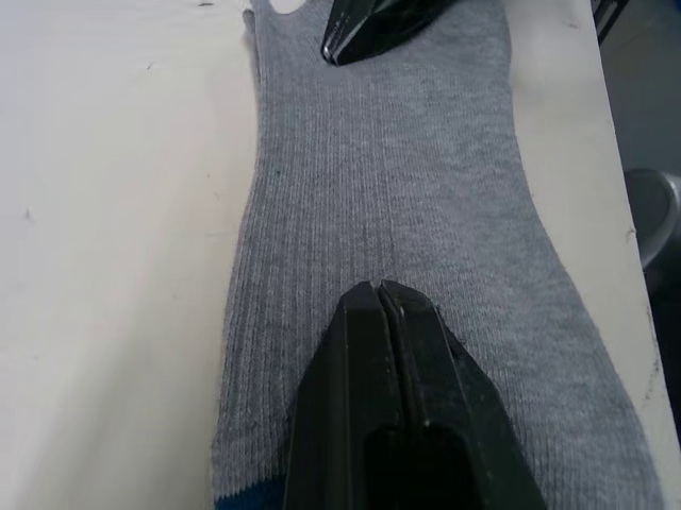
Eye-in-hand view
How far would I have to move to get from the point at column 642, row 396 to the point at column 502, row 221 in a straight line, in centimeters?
4.8
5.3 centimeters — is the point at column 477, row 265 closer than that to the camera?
no
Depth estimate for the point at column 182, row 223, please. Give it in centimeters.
10.6
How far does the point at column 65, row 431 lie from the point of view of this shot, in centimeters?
8.4
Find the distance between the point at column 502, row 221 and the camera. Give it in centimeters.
10.7
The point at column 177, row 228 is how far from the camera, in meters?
0.105
